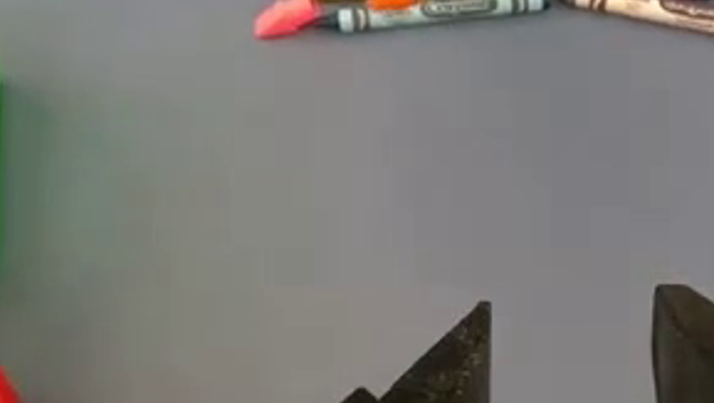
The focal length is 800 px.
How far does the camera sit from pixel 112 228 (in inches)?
10.96

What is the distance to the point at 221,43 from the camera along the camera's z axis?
31.3cm

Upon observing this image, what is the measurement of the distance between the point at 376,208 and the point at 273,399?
0.226 ft

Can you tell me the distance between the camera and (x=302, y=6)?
30.4 cm

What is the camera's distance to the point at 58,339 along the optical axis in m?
0.261

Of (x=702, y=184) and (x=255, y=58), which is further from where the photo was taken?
(x=255, y=58)

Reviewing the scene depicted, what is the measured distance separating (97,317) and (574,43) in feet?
0.619

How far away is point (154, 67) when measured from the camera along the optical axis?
0.311 meters

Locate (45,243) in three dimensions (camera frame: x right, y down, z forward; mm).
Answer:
(-100, 14, 278)

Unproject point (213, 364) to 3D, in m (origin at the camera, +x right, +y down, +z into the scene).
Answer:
(-0.042, 0.049, 0.249)

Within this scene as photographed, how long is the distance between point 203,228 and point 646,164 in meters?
0.150

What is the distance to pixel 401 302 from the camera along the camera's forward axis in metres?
0.251

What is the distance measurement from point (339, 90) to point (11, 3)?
0.141 meters

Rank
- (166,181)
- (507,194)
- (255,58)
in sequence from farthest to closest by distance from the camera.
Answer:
(255,58) > (166,181) > (507,194)

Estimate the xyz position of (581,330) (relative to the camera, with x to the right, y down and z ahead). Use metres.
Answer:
(0.069, 0.039, 0.237)

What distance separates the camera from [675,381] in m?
0.088

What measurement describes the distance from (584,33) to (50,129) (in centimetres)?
19.7

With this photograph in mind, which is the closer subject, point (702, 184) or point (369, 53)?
point (702, 184)

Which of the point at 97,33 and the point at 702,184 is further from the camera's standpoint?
the point at 97,33

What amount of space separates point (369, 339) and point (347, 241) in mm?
35

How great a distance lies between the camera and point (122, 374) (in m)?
0.252

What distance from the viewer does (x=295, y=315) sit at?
0.833ft

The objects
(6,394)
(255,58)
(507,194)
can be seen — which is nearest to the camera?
(6,394)
